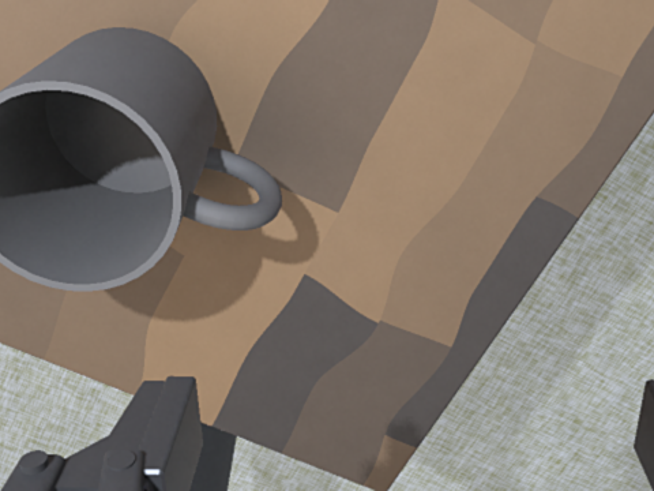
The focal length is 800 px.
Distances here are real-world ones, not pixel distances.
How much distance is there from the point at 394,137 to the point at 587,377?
1.254 m

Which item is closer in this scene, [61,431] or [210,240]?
[210,240]

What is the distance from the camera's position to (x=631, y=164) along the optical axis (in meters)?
1.322

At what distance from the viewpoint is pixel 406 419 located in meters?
0.456

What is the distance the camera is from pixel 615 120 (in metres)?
0.379

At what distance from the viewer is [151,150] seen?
15.11 inches

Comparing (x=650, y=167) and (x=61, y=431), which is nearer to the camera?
(x=650, y=167)

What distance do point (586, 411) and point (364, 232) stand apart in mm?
1281

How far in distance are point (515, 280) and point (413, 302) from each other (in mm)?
55

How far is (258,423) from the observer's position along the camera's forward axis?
0.458 m

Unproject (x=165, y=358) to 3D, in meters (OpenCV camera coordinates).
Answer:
(-0.088, 0.061, 0.439)

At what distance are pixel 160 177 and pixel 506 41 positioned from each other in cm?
17.6

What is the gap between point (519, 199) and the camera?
1.303ft

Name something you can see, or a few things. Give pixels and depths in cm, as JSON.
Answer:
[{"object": "mug", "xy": [94, 165], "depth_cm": 38.7}]

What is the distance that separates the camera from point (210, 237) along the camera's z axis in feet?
1.338

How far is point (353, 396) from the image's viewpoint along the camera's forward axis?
45.0 centimetres

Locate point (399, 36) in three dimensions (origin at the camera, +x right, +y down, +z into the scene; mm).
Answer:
(33, -95, 363)
